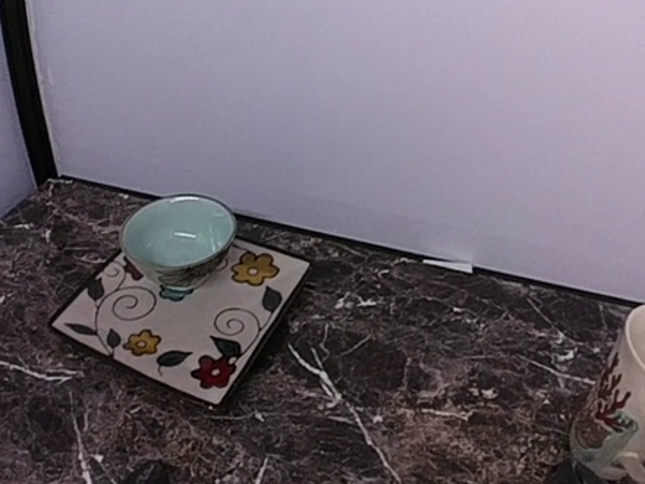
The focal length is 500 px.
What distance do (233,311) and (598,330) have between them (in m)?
0.40

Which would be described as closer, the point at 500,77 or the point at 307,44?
the point at 500,77

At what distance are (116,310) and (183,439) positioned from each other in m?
0.16

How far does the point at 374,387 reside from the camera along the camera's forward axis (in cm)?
43.5

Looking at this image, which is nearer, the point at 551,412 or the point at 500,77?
the point at 551,412

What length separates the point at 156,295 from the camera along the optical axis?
50.2 cm

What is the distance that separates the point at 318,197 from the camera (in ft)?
2.01

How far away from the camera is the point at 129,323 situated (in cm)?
46.8

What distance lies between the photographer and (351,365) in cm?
45.4

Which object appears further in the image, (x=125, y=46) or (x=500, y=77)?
(x=125, y=46)

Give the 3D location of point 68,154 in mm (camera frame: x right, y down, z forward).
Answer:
(-397, -133, 708)

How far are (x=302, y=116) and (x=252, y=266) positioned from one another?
177 mm

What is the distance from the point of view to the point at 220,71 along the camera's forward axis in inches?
21.79

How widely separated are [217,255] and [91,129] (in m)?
0.36

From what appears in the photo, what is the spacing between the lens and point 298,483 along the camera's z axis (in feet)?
1.18

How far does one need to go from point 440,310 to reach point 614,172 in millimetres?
246

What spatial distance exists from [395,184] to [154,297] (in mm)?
294

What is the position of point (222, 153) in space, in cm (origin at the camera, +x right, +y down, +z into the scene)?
(-12.7, -11.1, 62.1)

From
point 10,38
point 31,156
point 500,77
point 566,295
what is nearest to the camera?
point 500,77

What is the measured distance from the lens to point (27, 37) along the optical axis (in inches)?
23.51

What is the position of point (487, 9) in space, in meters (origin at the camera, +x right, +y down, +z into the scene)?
(0.156, -0.224, 0.430)

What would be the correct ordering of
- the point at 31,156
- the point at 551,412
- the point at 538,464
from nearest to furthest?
the point at 538,464 → the point at 551,412 → the point at 31,156

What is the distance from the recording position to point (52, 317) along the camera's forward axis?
453mm
